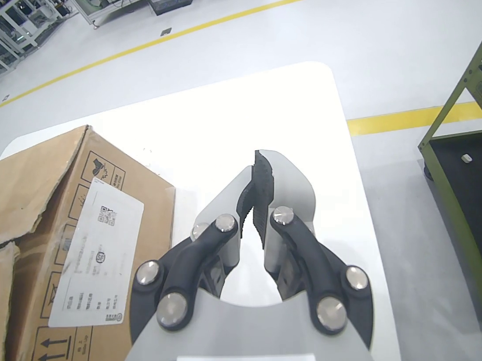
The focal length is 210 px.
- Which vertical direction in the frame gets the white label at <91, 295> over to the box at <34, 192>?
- up
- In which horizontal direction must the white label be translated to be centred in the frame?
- right
